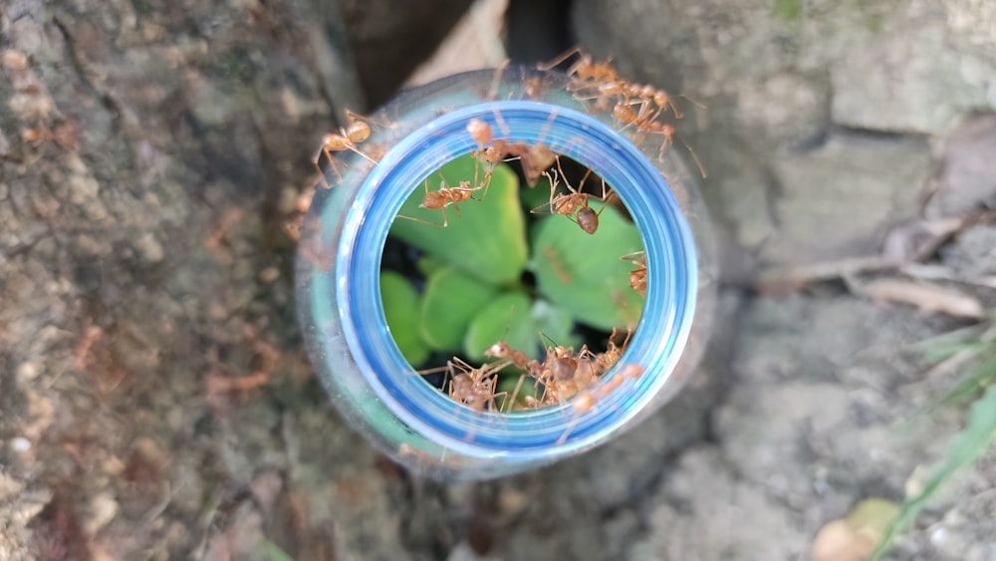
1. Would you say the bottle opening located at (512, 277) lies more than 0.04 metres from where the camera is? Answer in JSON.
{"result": true}
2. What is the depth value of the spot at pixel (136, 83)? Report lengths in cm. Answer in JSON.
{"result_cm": 8.3}
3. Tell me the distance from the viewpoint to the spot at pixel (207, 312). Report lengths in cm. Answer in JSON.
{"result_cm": 8.5}
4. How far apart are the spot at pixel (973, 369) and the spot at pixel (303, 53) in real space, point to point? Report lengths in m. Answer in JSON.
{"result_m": 0.065}
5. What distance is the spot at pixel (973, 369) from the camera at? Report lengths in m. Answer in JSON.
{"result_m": 0.089}
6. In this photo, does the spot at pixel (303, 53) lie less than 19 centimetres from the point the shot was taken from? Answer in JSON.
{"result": true}
